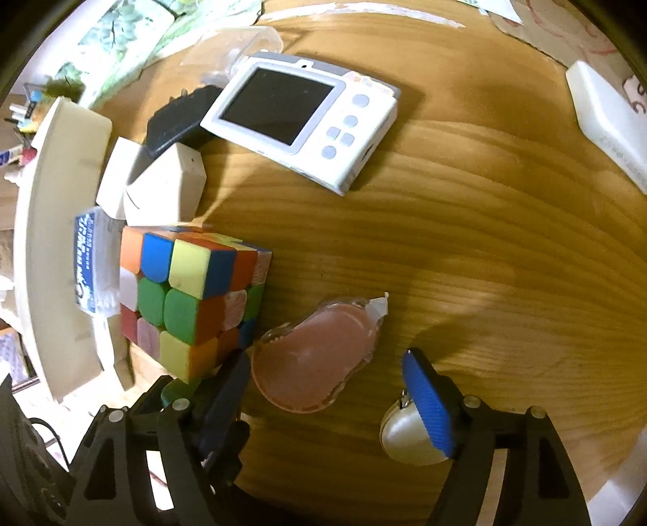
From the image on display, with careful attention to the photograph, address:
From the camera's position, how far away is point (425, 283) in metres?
0.104

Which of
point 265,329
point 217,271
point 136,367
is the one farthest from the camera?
point 136,367

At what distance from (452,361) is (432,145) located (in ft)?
0.335

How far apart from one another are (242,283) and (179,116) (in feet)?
0.328

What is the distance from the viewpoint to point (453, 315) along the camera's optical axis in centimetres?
10.3

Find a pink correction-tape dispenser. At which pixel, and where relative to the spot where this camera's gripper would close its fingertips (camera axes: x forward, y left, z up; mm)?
(320, 356), offset (-28, 4, 7)

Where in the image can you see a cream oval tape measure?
[404, 437]

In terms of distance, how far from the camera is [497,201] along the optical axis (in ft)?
0.302

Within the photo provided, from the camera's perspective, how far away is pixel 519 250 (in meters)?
0.093

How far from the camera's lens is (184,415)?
6.2 centimetres

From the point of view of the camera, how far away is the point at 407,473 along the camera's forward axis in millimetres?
118

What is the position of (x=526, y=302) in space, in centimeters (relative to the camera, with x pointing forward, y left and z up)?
(9.4, -9.8, -0.8)

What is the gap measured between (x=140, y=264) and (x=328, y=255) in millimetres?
80

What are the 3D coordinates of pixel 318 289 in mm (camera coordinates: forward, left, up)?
(114, 4, -2)

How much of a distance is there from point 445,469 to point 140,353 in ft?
0.751

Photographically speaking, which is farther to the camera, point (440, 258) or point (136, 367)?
point (136, 367)

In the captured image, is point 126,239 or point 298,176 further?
point 298,176

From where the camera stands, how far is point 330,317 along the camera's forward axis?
0.330 ft

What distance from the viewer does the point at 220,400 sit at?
0.075m
